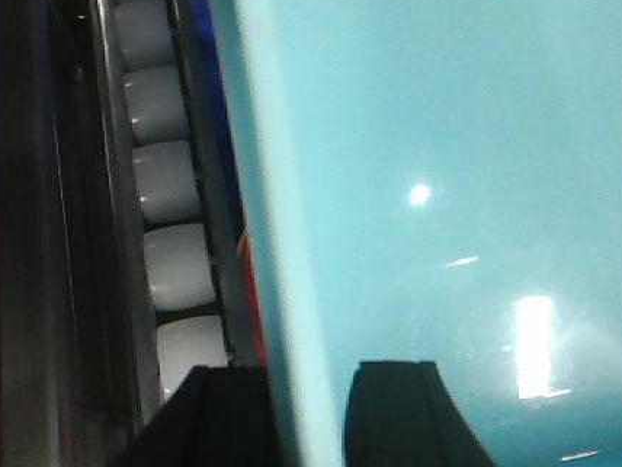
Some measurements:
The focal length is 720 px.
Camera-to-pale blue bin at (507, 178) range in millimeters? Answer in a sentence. It's about 208 mm away.
